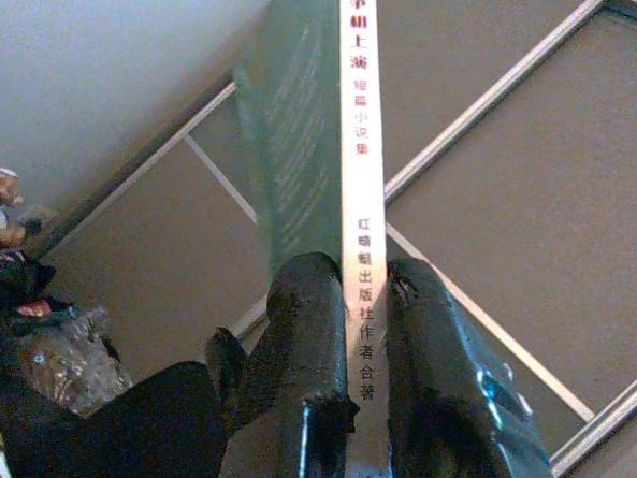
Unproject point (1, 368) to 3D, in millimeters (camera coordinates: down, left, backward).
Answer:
(249, 606, -833)

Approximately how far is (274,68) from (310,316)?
0.13 metres

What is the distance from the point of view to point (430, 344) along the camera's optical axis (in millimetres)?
67

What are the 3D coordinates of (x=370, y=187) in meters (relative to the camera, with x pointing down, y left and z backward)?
(-0.011, -0.011, -0.093)

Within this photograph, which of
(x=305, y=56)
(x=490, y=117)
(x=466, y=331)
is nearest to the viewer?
(x=466, y=331)

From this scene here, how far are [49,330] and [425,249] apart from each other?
0.83 m

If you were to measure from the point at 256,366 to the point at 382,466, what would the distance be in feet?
0.10

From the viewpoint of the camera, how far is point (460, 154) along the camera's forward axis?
3.446 feet

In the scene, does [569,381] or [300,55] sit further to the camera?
[569,381]

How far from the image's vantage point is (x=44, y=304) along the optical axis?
3.239 feet

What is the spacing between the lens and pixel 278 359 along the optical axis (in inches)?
2.63

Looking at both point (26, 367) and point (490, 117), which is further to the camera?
point (490, 117)

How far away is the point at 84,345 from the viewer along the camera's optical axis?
932 millimetres

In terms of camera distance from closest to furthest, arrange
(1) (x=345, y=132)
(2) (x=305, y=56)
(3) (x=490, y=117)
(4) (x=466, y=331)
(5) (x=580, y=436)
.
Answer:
1. (4) (x=466, y=331)
2. (1) (x=345, y=132)
3. (2) (x=305, y=56)
4. (5) (x=580, y=436)
5. (3) (x=490, y=117)

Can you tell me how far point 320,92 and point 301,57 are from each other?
0.03 metres

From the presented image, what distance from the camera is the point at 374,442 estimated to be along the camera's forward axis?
0.08 m

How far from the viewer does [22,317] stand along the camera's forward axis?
91.5 cm

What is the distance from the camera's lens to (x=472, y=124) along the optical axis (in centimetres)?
104.9

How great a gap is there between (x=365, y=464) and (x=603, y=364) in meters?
0.96

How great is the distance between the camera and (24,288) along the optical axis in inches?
38.59

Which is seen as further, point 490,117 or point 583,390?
point 490,117

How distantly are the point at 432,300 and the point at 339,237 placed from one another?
0.96 inches

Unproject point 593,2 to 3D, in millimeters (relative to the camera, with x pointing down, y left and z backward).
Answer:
(-572, -664, -1047)
